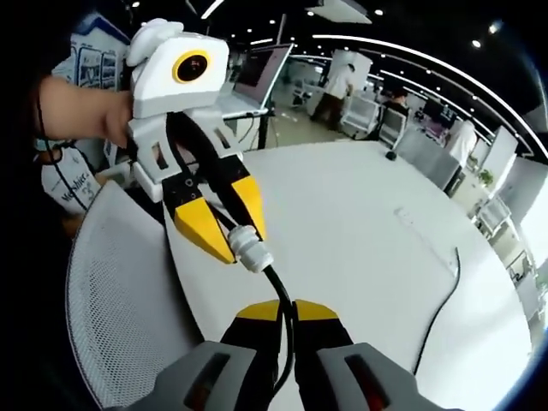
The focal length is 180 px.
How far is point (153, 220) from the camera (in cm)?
30.5
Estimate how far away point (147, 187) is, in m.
0.097
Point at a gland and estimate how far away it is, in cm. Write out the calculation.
Position in the image: (250, 247)
Edges: (234, 227), (264, 270)
Apparent span = √((264 - 234)² + (270 - 227)²) = 52 px
Physical span ≈ 3.3 cm
Distance = focal length · physical span / apparent span = 180 · 3.3 / 52 = 11.4 cm
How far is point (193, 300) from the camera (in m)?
0.240
